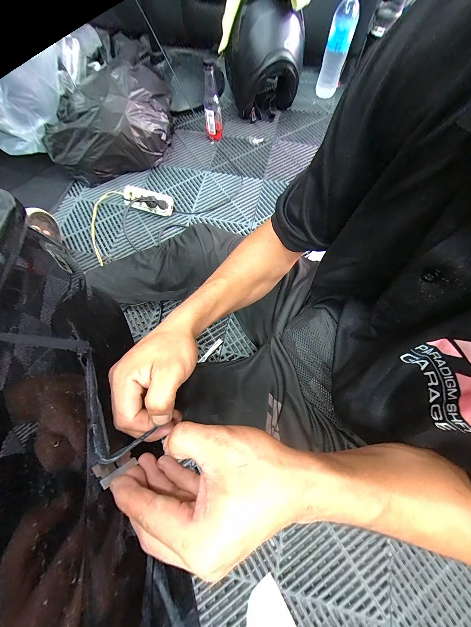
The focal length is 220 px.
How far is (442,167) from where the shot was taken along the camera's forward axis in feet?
0.52

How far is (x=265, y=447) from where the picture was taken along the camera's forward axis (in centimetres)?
16.0

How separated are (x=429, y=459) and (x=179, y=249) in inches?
19.00

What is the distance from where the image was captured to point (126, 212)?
67.8 cm

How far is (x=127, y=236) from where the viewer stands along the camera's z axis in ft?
2.15

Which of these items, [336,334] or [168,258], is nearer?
[336,334]

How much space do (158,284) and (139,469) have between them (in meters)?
0.39

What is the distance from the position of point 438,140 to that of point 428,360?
168mm

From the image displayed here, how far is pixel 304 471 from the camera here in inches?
6.28

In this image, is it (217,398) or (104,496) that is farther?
(217,398)

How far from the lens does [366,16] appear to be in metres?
0.70

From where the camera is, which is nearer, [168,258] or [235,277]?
[235,277]

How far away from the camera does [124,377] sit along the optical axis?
19.5 centimetres

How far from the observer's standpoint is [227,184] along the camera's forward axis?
0.72 m

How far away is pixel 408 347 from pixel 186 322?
0.21 m

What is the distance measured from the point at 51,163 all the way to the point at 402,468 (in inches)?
41.68

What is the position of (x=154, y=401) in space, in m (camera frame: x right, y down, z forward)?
(-0.070, 0.075, 0.186)

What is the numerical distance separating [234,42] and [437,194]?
91.8 cm

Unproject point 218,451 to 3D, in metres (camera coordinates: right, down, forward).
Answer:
(-0.012, 0.096, 0.151)

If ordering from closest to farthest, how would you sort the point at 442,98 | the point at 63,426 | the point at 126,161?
the point at 442,98 → the point at 63,426 → the point at 126,161

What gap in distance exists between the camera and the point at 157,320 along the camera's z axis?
569 mm

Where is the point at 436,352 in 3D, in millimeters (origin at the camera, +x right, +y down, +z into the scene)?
(162, 32, 175)

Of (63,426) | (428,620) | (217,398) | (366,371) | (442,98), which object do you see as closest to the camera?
(442,98)
